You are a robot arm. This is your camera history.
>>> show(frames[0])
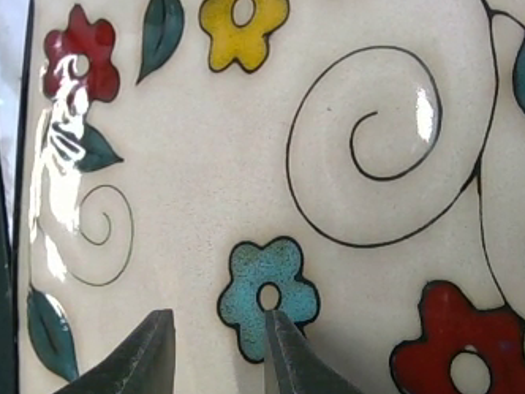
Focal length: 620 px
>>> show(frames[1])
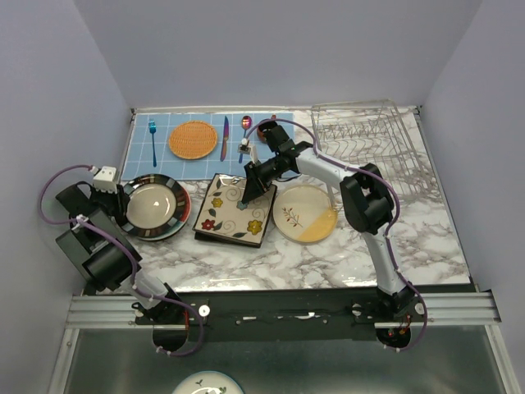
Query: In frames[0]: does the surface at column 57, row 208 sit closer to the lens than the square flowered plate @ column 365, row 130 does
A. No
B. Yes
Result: A
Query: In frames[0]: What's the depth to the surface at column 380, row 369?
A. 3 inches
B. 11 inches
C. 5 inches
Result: C
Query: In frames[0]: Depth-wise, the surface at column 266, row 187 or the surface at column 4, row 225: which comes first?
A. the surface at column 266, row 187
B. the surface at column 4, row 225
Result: A
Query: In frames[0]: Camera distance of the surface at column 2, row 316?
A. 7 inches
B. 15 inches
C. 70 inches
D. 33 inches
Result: B
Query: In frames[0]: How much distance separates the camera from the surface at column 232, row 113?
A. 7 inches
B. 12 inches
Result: A
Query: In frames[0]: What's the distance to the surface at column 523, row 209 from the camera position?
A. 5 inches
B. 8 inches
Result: A
